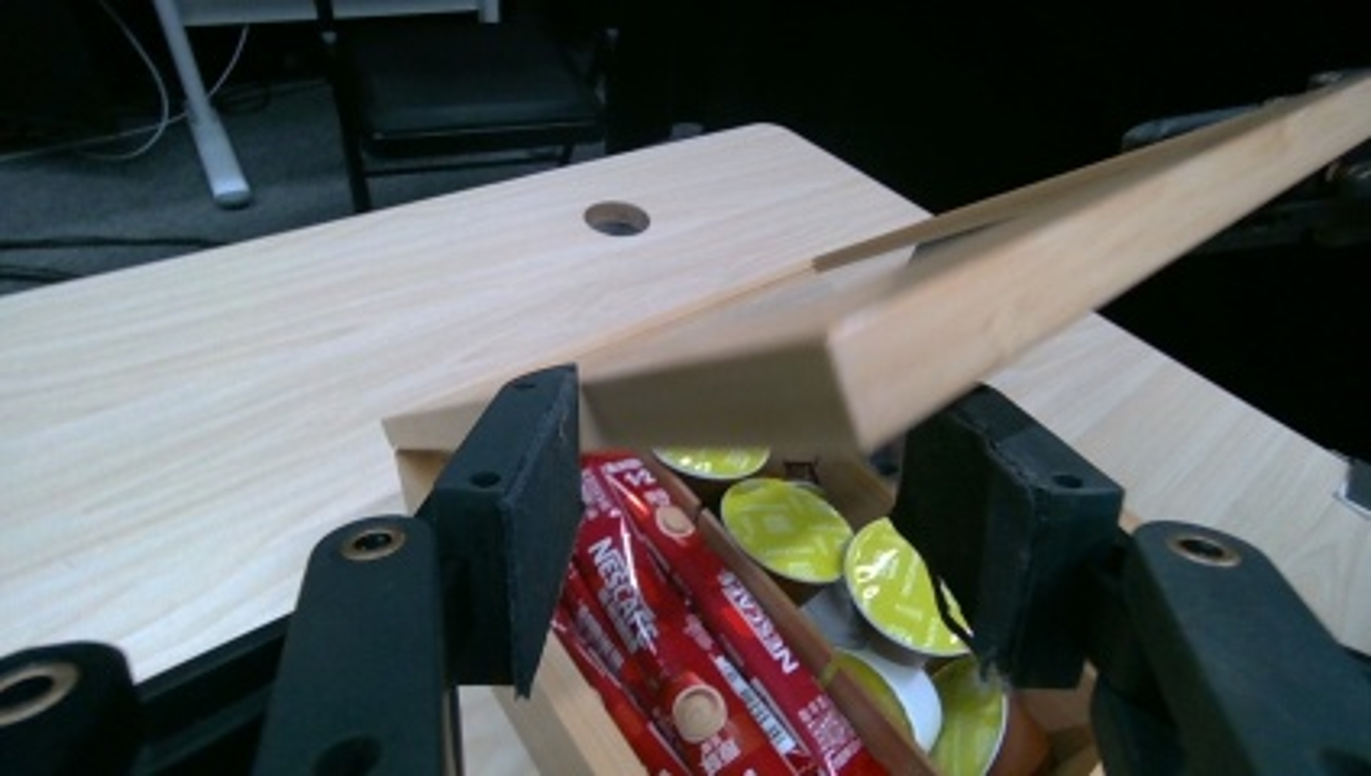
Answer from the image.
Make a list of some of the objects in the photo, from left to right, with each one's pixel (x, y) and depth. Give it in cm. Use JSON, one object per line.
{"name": "black chair", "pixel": [421, 92], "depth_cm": 111.8}
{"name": "wooden box", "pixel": [564, 725], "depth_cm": 19.3}
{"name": "red coffee stick packet", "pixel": [593, 625], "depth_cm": 22.4}
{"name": "red coffee stick packet", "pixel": [645, 738], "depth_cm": 20.1}
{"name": "red coffee stick packet", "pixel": [719, 722], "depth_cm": 19.3}
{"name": "red coffee stick packet", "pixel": [725, 606], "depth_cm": 22.8}
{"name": "green coffee creamer cup", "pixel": [797, 535], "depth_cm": 25.2}
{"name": "green coffee creamer cup", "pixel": [884, 573], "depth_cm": 23.7}
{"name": "green coffee creamer cup", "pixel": [906, 696], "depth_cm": 23.3}
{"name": "green coffee creamer cup", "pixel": [971, 735], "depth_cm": 23.1}

